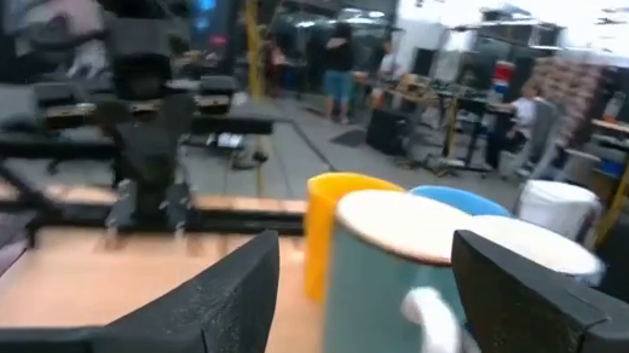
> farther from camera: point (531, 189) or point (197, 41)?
point (531, 189)
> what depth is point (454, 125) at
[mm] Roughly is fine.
4161
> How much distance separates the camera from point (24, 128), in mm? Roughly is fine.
879
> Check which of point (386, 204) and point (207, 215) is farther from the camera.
point (207, 215)
